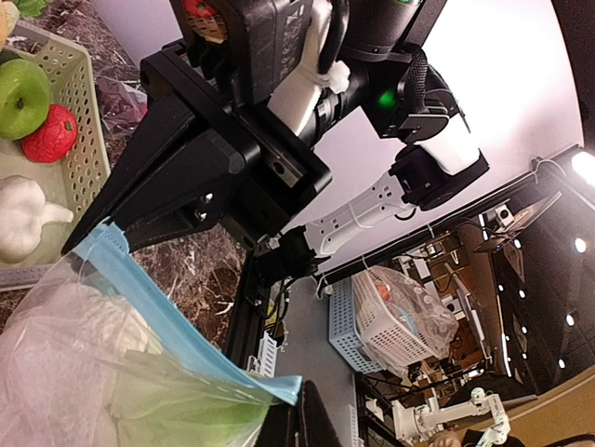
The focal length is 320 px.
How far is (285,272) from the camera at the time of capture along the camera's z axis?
0.60 m

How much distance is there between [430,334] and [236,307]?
53.8 cm

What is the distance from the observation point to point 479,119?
645 mm

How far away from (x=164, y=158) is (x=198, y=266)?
1.284 feet

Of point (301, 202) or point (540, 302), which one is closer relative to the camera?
point (301, 202)

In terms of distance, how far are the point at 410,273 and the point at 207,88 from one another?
2.754 feet

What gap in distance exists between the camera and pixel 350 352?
31.62 inches

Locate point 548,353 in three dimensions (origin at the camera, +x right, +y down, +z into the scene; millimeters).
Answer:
(2963, 1467, 2593)

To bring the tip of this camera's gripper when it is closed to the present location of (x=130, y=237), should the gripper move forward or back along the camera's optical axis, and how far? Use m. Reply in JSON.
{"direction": "forward", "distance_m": 0.039}

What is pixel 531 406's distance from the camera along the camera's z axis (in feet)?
4.71

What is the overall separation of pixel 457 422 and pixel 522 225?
648mm

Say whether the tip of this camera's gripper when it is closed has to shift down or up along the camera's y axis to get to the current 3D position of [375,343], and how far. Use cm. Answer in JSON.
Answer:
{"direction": "down", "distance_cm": 24.9}

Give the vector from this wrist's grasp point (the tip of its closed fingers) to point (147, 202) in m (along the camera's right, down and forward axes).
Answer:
(-0.056, -0.062, 0.019)

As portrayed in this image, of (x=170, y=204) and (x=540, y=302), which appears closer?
(x=170, y=204)

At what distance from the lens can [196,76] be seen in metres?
0.12

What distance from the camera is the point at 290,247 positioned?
0.58 m

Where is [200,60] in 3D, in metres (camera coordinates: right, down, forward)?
(-0.027, -0.049, 0.084)

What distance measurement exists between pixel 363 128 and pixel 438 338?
567 millimetres

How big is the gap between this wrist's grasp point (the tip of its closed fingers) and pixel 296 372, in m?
0.55

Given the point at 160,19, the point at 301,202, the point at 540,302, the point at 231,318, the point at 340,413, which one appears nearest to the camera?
the point at 301,202

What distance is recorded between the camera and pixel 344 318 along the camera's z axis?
82.5 centimetres

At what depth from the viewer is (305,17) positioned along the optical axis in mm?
64

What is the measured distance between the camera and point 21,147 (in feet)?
0.87

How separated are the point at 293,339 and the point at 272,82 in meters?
0.62

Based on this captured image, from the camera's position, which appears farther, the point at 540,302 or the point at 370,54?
the point at 540,302

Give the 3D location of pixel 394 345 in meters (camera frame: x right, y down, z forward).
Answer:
(0.273, 0.314, 0.759)

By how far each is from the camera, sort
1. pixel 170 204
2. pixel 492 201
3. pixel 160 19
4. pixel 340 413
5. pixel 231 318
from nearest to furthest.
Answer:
pixel 170 204 → pixel 231 318 → pixel 160 19 → pixel 340 413 → pixel 492 201
